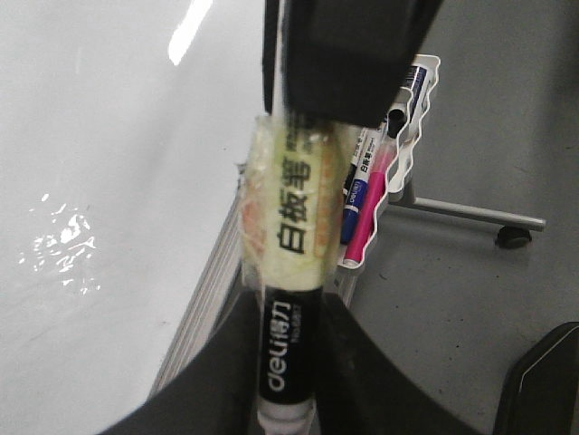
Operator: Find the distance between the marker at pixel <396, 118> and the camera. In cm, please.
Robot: roughly 46.9 cm
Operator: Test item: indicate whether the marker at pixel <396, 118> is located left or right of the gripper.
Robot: right
